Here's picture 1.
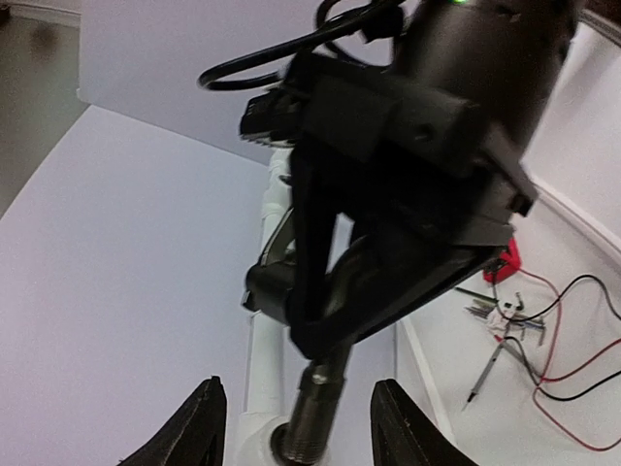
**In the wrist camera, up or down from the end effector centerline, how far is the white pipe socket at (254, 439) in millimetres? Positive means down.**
+73

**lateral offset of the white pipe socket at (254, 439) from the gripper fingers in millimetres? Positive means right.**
-24

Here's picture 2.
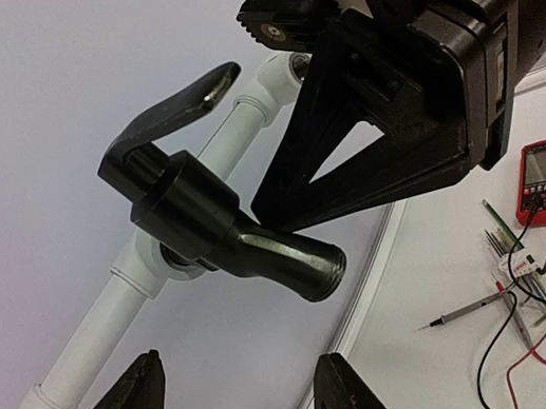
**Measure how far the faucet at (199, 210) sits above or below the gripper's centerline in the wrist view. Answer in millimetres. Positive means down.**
-32

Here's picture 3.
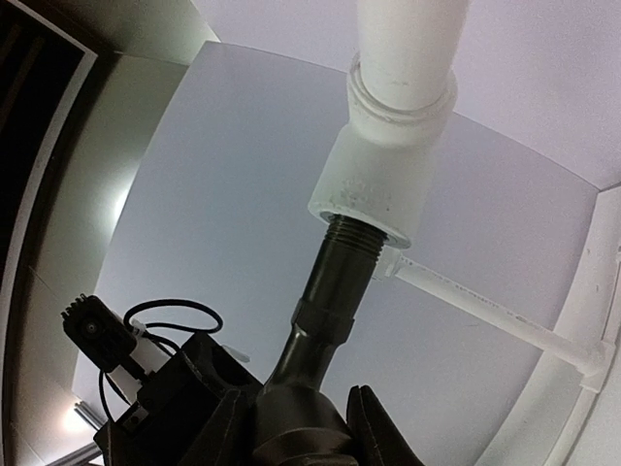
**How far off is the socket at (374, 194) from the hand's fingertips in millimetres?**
67

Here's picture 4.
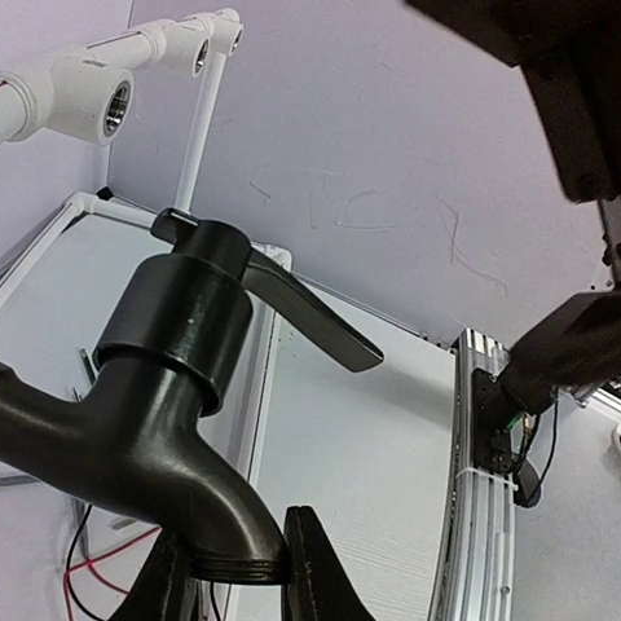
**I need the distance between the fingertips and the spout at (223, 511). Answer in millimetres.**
26

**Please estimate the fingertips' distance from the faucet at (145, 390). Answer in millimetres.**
45

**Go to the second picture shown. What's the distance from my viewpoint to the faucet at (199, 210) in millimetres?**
115

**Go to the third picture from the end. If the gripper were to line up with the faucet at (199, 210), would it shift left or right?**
left

